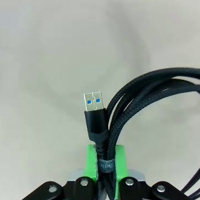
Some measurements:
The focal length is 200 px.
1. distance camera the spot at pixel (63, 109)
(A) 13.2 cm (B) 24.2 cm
B
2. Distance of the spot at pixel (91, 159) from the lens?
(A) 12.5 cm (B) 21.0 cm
A
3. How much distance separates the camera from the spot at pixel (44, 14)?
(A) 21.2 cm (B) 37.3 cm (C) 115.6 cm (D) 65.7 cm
A
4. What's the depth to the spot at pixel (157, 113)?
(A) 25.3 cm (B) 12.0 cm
A
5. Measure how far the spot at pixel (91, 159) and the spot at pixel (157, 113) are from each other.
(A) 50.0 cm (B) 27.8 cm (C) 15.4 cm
C
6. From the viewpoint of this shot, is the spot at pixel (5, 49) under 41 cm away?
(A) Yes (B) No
A
